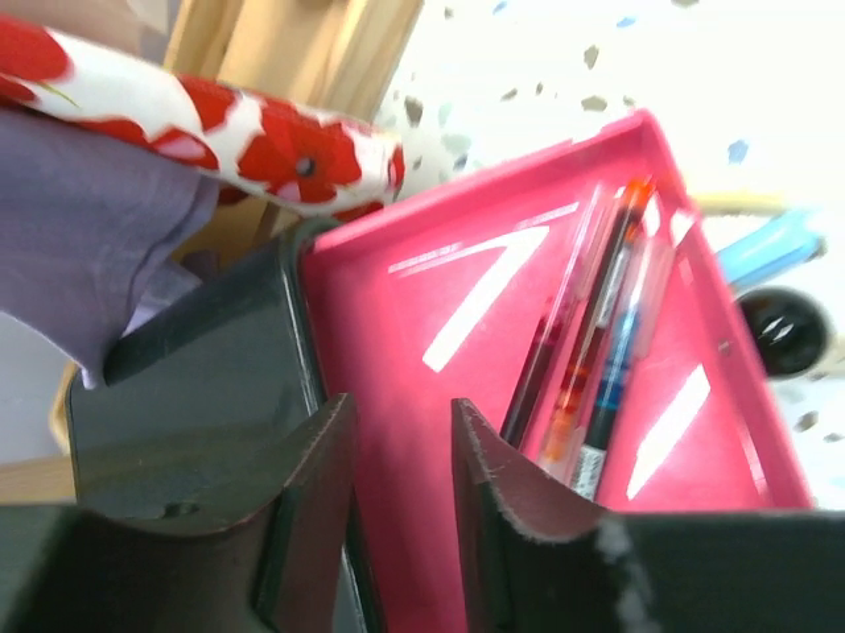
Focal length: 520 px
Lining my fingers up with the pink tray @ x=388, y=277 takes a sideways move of 0.4 in left.
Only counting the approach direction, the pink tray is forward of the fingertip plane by 3.4 in.
